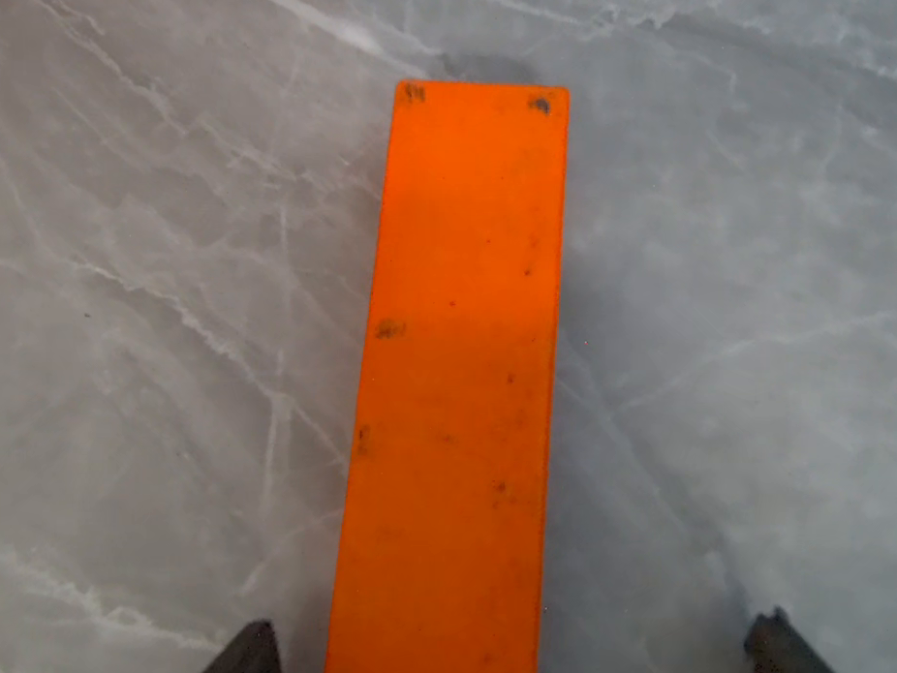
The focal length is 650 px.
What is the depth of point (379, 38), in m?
0.130
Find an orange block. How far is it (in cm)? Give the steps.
Position in the image: (437, 600)
Endpoints: (357, 398), (550, 412)
Apparent span = √((550 - 357)² + (412 - 398)²) = 194 px
Physical span ≈ 2.8 cm
Distance = focal length · physical span / apparent span = 650 · 2.8 / 194 = 9.4 cm
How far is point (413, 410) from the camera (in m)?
0.095
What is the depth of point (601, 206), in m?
0.120
